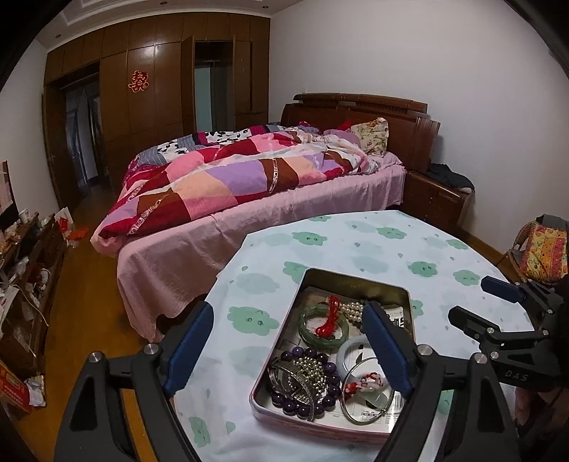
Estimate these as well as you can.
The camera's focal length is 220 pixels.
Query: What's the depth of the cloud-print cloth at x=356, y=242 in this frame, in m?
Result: 0.424 metres
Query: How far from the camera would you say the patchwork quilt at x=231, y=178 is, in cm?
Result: 87.0 centimetres
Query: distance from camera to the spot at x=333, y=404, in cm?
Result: 16.9 centimetres
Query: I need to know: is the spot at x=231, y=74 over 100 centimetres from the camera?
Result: yes
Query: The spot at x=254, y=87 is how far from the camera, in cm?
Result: 279.7 centimetres
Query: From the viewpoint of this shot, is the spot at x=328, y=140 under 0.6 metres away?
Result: no
